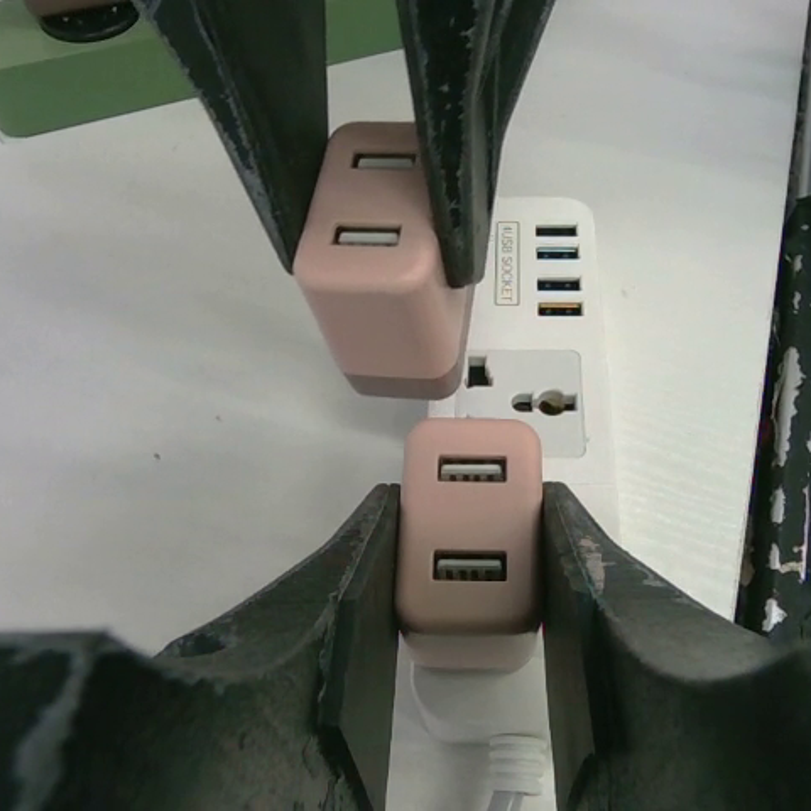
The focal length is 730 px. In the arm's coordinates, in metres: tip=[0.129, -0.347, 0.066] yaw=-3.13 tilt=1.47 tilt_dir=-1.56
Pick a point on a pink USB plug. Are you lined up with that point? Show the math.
Pink USB plug: at (389, 311)
Going straight down, the gripper lands at: (473, 499)
Gap right in the image ≈ -0.016 m
Gap up in the image ≈ 0.019 m
Image right, in the arm's axes = (cos(yaw), sin(yaw)) = (cos(-3.13), sin(-3.13)) = (-1.000, -0.012)
Image up, in the arm's axes = (-sin(yaw), cos(yaw)) = (0.012, -1.000)
Move = gap right × image right + gap up × image up = -0.016 × (-1.000, -0.012) + 0.019 × (0.012, -1.000) = (0.016, -0.019) m
Target = tip + move = (0.129, -0.347) + (0.016, -0.019) = (0.145, -0.366) m
Length of the move = √(0.016² + (-0.019)²) = 0.025 m
Lined up (within 0.02 m)? 0.025 ≥ 0.02, so no
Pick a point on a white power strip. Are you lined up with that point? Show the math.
White power strip: at (533, 375)
Going straight down, the gripper lands at: (473, 499)
Gap right in the image ≈ 0.017 m
Gap up in the image ≈ 0.051 m
Image right, in the arm's axes = (cos(yaw), sin(yaw)) = (cos(-3.13), sin(-3.13)) = (-1.000, -0.012)
Image up, in the arm's axes = (-sin(yaw), cos(yaw)) = (0.012, -1.000)
Move = gap right × image right + gap up × image up = 0.017 × (-1.000, -0.012) + 0.051 × (0.012, -1.000) = (-0.016, -0.051) m
Target = tip + move = (0.129, -0.347) + (-0.016, -0.051) = (0.113, -0.398) m
Length of the move = √((-0.016)² + (-0.051)²) = 0.053 m
Lined up (within 0.02 m)? 0.053 ≥ 0.02, so no
